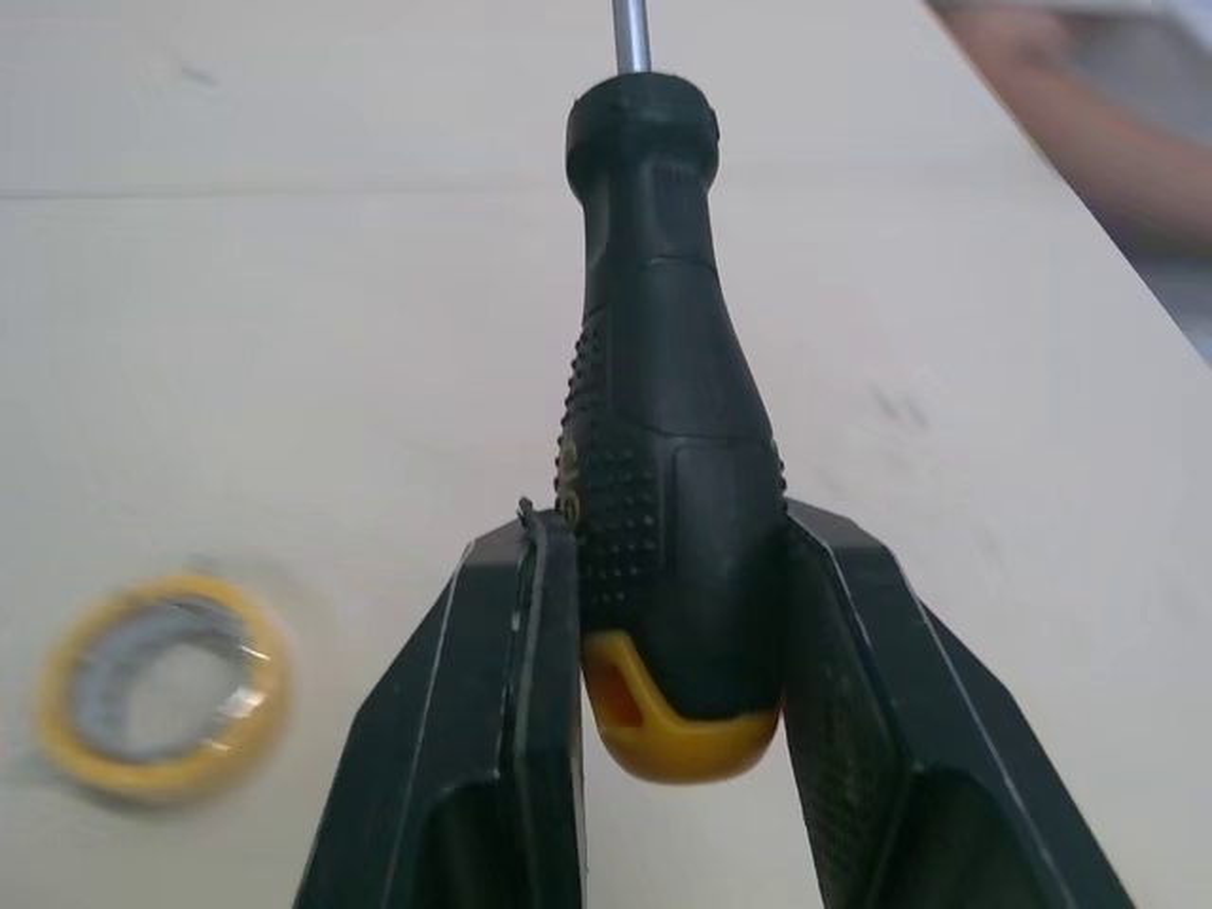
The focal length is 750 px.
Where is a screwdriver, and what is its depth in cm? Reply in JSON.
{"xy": [671, 483], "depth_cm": 8.0}
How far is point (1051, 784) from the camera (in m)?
0.06
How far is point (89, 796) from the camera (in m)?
0.16
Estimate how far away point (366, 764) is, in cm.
5.8
